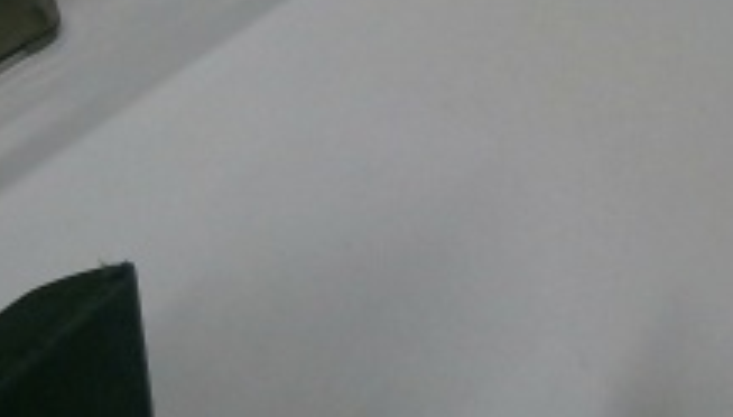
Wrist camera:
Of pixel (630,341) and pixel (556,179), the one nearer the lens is pixel (630,341).
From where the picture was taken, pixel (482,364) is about 5.6 inches away.
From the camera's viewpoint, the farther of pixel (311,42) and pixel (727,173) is pixel (311,42).
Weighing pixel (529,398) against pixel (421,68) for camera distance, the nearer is pixel (529,398).
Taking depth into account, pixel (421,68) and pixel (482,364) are 3.5 inches apart.
